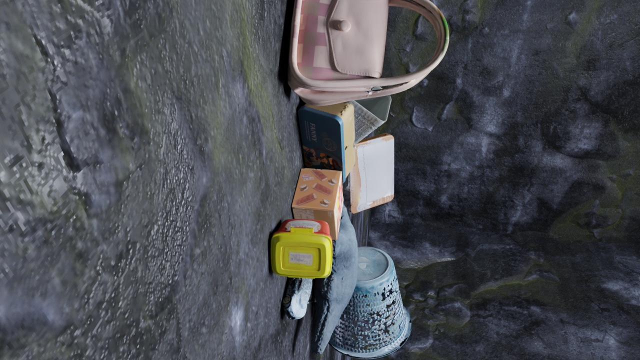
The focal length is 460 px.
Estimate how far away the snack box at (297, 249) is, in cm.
70.4
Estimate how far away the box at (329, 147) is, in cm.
83.6
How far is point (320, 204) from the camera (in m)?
0.810
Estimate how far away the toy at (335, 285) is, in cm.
97.1
